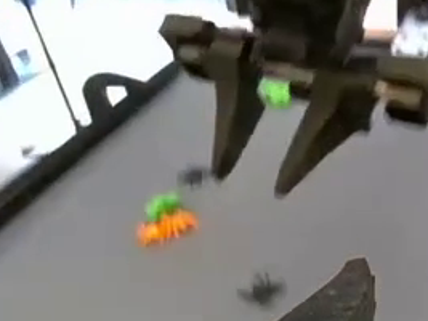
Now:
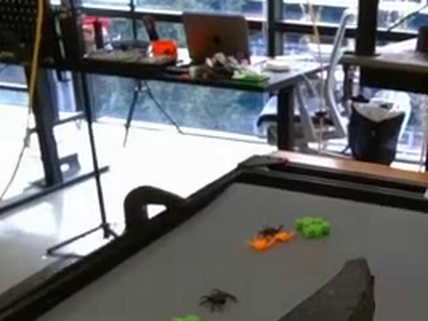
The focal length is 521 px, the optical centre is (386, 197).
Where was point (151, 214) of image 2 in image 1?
[113, 99]
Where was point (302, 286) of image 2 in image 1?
[275, 154]
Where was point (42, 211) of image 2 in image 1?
[6, 111]
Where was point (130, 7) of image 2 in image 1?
out of view
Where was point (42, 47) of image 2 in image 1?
out of view
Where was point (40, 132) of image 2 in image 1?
out of view
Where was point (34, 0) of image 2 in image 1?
out of view
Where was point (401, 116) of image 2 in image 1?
out of view
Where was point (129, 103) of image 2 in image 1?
out of view
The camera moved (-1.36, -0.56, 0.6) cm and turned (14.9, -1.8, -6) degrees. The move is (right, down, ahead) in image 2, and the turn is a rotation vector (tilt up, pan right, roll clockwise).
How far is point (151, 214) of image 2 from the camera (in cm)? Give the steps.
Same point in image 1: (113, 99)
Lens distortion: small
Without the rotation = (113, 99) rotated by (-14.9, 1.8, 6) degrees = (143, 210)
Disparity in x = 143 − 151 = -8 px, too small to triangulate
Estimated depth ≈ 64.1 cm
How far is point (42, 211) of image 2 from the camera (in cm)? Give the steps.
Same point in image 1: (6, 111)
Lens distortion: too large to triangulate
Estimated depth ≈ 241.8 cm
